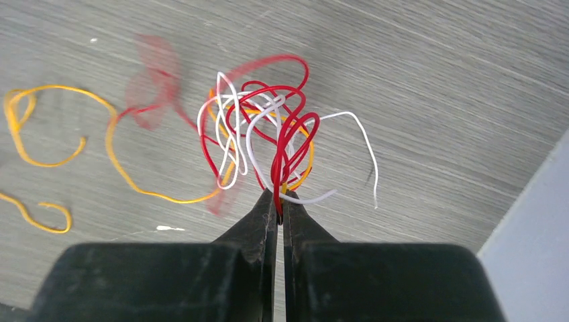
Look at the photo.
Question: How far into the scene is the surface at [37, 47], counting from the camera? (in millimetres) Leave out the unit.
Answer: 215

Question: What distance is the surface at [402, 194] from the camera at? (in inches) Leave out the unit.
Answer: 10.1

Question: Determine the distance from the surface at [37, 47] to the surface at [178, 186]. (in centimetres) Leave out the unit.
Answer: 14.7

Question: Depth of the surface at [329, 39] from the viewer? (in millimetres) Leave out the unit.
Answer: 214

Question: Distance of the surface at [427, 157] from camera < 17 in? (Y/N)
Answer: Y

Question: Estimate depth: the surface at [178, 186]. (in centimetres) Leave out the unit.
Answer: 25.4

